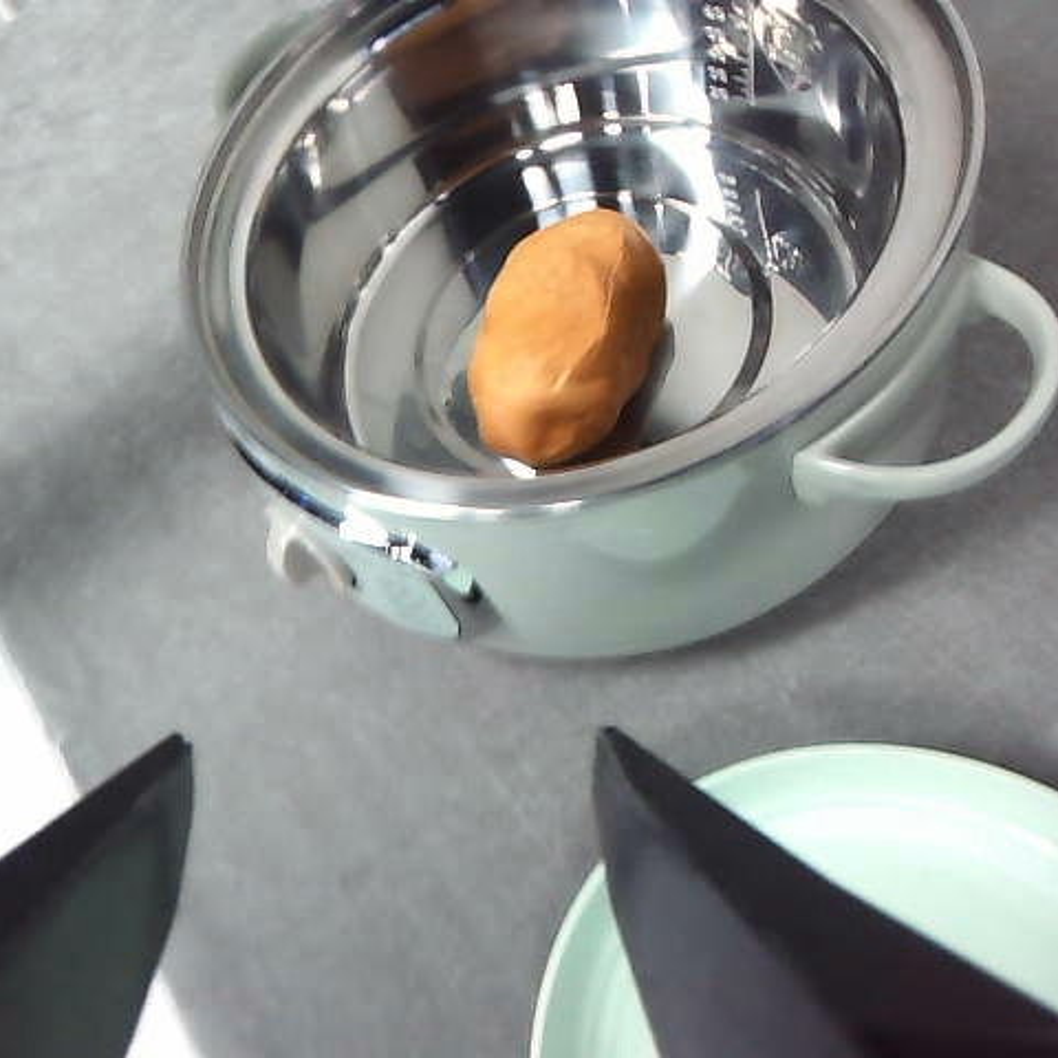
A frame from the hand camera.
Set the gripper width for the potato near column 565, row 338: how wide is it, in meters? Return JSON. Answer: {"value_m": 0.062}
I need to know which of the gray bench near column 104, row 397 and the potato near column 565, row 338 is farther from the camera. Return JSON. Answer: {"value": "gray bench"}
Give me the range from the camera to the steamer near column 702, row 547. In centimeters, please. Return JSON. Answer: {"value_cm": 27.7}
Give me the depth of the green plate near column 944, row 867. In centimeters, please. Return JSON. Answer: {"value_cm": 30.3}
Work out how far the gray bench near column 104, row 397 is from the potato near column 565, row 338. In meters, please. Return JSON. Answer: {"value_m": 0.282}
